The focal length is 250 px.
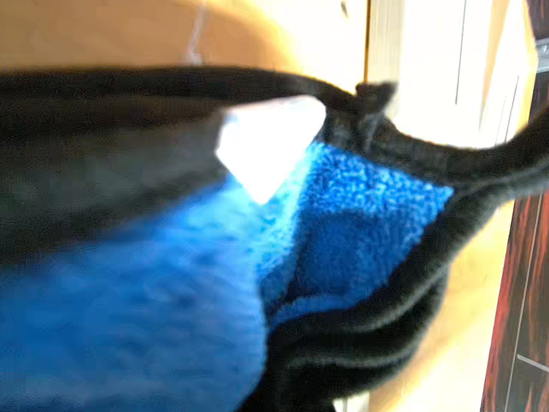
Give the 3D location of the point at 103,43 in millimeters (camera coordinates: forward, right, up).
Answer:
(63, -44, 39)

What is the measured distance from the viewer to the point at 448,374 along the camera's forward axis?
13.54 inches

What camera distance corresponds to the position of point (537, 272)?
1.638ft

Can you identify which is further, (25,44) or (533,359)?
(533,359)

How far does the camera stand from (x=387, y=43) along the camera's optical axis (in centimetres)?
13.2

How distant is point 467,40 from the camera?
0.637ft

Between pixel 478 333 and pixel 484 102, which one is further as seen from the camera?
pixel 478 333

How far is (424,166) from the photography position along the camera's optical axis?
0.216ft

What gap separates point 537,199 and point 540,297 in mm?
188

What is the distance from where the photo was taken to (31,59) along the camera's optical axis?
0.056 m

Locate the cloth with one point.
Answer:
[111,306]

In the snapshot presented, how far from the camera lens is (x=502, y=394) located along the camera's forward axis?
0.524 metres

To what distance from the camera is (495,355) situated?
53.4cm

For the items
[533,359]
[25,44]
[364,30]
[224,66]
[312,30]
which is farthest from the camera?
[533,359]

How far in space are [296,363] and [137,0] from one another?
0.105m

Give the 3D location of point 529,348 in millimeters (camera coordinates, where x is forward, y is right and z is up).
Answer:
(501, 524, -274)

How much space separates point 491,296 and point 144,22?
64.5cm
